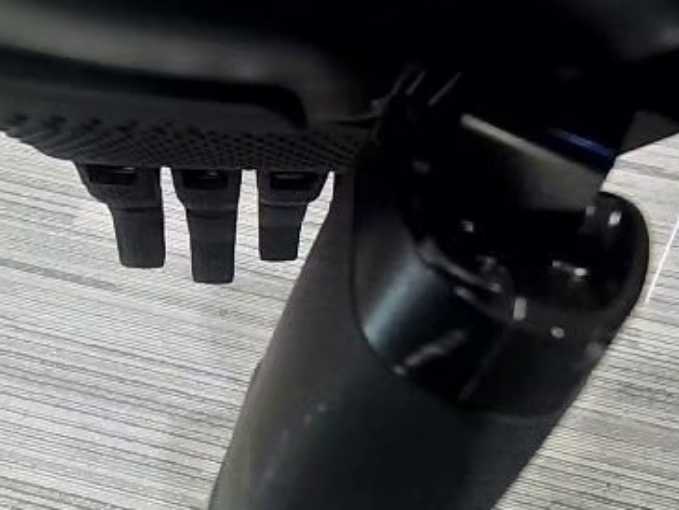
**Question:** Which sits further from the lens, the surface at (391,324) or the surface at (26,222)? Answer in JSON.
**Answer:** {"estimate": "surface at (26,222)"}

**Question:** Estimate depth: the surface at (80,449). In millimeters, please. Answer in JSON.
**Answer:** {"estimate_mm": 529}

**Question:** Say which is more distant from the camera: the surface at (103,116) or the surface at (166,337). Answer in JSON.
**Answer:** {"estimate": "surface at (166,337)"}

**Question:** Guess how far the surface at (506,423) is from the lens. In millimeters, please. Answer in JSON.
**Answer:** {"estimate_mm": 69}

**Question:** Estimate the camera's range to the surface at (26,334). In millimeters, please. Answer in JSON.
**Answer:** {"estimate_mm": 564}

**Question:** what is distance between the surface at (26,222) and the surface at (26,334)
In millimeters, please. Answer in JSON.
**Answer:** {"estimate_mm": 134}

